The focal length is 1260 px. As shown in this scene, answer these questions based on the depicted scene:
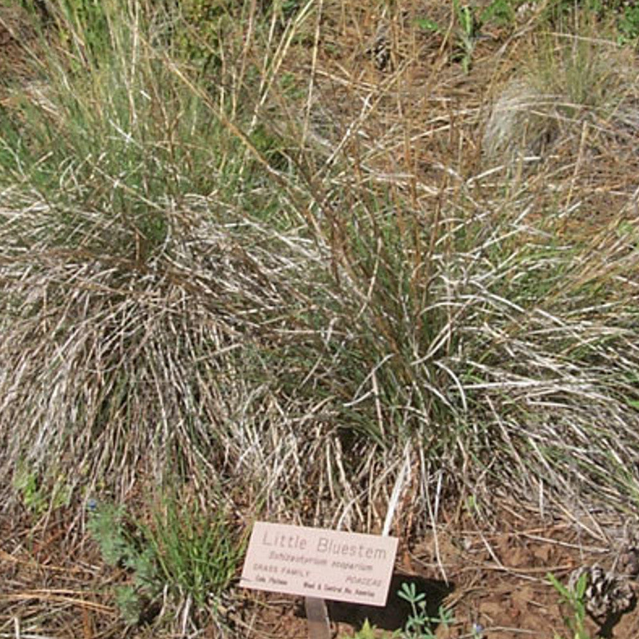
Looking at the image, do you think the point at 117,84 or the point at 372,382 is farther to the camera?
the point at 117,84

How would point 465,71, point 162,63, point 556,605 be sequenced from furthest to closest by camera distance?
1. point 465,71
2. point 162,63
3. point 556,605

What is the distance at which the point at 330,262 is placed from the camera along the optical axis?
2.74 metres

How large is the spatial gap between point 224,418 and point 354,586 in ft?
2.22

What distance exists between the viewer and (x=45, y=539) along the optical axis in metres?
2.90

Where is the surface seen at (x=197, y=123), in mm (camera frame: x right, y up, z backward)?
(-322, 518, -3314)

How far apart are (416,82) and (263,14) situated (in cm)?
57

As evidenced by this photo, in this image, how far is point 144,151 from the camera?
306 cm

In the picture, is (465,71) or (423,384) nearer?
(423,384)

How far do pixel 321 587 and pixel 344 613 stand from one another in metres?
0.30

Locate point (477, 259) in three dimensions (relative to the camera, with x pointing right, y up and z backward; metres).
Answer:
(0.35, 0.13, -2.75)

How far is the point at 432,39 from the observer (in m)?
4.14

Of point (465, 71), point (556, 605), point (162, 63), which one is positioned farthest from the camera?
point (465, 71)

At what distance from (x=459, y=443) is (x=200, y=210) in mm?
877

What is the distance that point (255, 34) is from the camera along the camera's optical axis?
12.3ft

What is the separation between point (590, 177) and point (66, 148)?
1442 mm

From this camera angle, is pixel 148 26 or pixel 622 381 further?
pixel 148 26

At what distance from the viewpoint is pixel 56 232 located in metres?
3.08

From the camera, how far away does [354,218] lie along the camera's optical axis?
2775mm

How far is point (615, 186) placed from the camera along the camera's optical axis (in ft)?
11.4

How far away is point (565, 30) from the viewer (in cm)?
392

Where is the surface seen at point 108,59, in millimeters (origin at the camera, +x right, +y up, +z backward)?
(-565, 694, -3348)

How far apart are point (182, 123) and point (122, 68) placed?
0.22m
